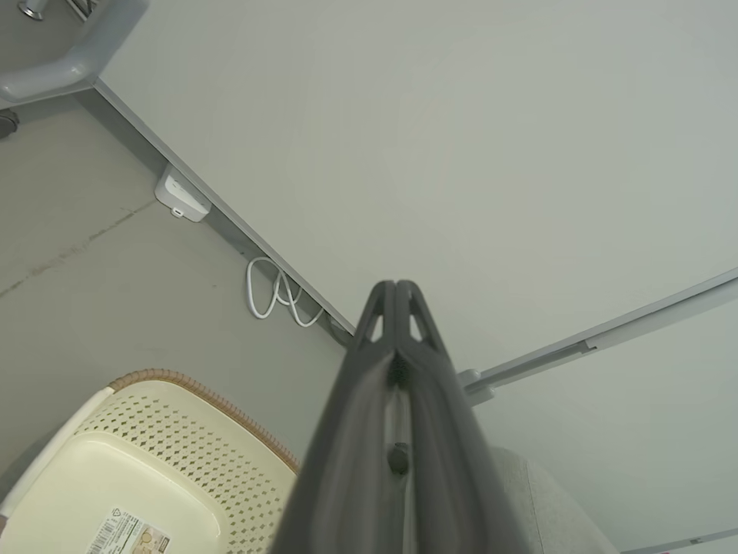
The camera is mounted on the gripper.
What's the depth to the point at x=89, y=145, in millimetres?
about 658 mm

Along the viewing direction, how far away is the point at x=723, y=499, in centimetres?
about 109.8 cm

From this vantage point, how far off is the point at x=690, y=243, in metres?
about 0.637 m

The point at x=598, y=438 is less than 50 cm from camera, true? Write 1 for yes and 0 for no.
0

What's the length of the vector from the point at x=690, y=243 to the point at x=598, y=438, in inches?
about 24.9 in

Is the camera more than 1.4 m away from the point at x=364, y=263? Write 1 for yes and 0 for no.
0

